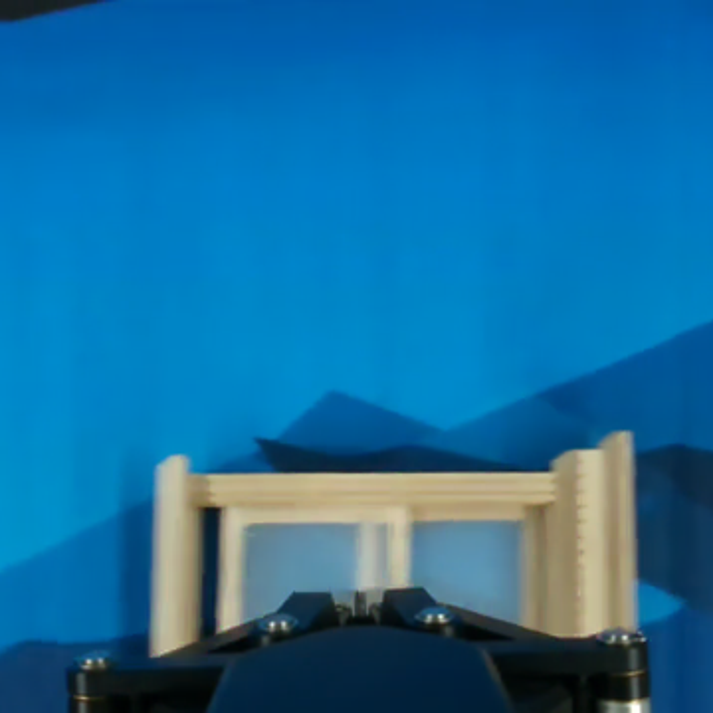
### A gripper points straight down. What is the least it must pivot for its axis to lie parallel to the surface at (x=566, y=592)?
Approx. 16 deg.

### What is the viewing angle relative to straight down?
Approx. 3 deg.

